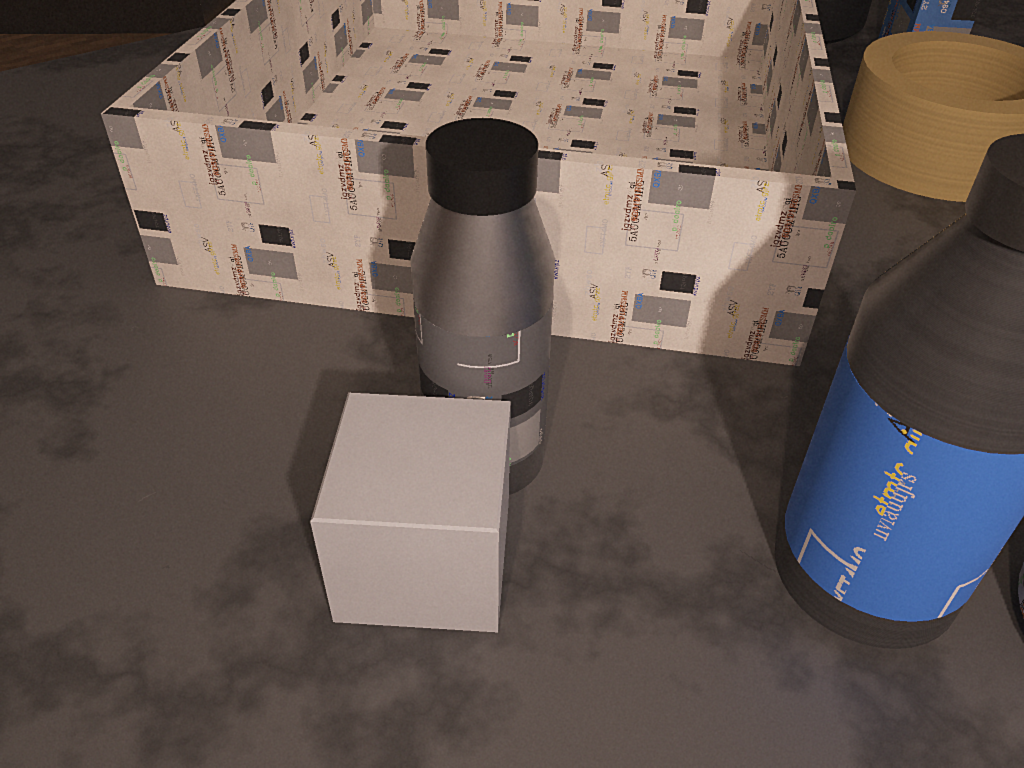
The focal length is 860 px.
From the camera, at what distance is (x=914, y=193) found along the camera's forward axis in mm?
451

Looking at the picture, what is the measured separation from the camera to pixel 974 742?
236mm

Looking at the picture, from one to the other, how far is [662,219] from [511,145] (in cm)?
10.3

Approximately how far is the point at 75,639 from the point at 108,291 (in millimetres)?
177

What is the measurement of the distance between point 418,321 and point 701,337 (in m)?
0.14

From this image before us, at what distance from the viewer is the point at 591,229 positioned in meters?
0.32

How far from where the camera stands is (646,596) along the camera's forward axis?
268 mm

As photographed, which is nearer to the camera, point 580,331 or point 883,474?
point 883,474

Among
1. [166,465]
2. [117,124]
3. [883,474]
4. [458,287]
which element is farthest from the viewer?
[117,124]

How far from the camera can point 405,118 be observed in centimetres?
49.9

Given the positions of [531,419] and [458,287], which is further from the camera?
[531,419]

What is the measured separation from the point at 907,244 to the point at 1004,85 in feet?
0.46

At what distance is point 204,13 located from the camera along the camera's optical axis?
2.34 m

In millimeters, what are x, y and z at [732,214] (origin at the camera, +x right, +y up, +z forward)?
(79, 61, 309)

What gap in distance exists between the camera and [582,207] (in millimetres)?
318

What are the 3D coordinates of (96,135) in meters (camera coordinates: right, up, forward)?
(-0.233, 0.139, 0.485)

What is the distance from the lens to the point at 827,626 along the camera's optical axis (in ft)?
0.85
